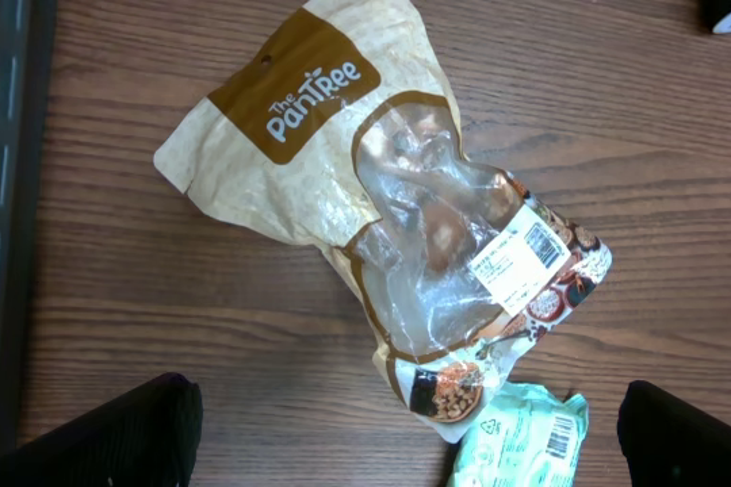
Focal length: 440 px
Quick one: depth of the barcode seen at (561, 436)? Spell it out. twenty-six centimetres
Up or down in my own frame, to aim at the barcode seen at (561, 436)? down
By how much, and which way, is the barcode seen at (561, 436) off to the side of the gripper? Spell it out. nine centimetres right
